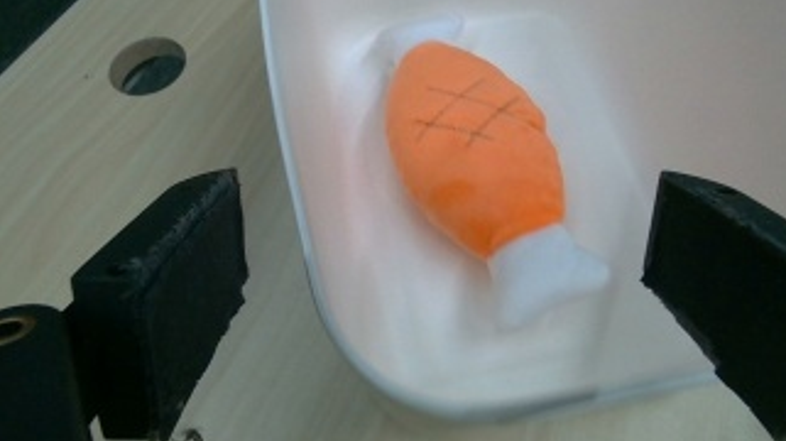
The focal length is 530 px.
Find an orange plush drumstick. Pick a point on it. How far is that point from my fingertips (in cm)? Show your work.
Where the fingertips would meet: at (447, 197), depth: about 11.2 cm
Orange plush drumstick: at (466, 123), depth: about 25.8 cm
Ahead = object depth - fingertip depth = 25.8 - 11.2 = 14.6 cm
Right of the fingertips: about 2.3 cm
Down from the fingertips: about -2.7 cm
Total distance = sqrt(ahead^2 + right^2 + down^2) = sqrt(14.6^2 + 2.3^2 + (-2.7)^2) = 15.0 cm
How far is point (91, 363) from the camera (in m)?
0.065
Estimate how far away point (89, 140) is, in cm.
31.3
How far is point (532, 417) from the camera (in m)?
0.238
